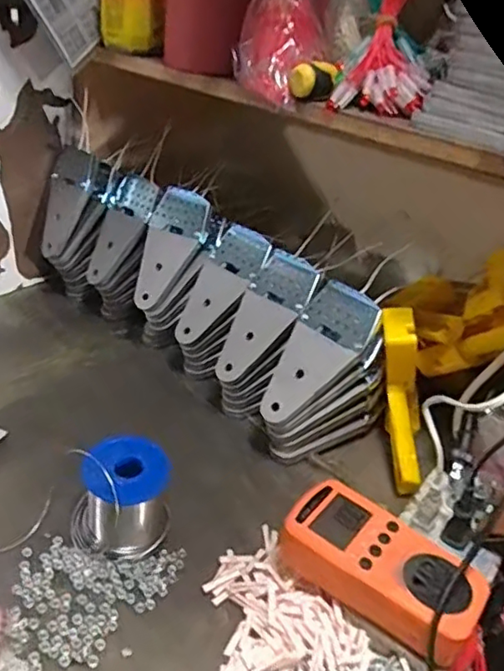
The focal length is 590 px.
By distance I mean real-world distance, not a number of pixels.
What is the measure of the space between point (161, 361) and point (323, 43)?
0.372 metres

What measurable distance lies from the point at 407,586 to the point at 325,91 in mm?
376

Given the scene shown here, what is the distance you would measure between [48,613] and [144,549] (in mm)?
78

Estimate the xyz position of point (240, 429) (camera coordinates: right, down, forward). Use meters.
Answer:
(-0.012, 0.092, 0.593)

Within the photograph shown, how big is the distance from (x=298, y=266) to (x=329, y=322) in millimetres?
73

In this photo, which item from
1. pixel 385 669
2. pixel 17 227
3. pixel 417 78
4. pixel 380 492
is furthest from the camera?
pixel 17 227

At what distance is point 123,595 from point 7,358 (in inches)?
12.51

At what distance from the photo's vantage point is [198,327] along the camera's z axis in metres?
0.624

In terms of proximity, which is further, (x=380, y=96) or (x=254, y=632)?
(x=380, y=96)

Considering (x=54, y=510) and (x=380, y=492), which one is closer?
(x=54, y=510)

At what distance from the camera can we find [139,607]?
16.60 inches

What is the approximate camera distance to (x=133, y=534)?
457 mm

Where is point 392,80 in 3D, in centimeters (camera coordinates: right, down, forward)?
(10.9, -19.9, 45.9)

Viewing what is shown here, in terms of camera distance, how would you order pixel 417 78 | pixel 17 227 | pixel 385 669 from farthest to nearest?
pixel 17 227 → pixel 417 78 → pixel 385 669

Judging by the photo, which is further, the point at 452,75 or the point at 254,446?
the point at 254,446

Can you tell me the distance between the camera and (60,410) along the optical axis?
577 millimetres

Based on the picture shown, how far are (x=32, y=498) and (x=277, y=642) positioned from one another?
0.739ft

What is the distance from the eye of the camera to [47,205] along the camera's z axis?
71.6 cm

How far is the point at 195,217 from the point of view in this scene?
647 mm

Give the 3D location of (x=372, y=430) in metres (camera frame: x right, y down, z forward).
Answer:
(0.120, 0.094, 0.615)

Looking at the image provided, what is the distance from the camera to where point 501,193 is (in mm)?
770

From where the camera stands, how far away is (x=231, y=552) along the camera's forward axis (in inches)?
18.28

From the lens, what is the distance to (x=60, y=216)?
2.305 feet
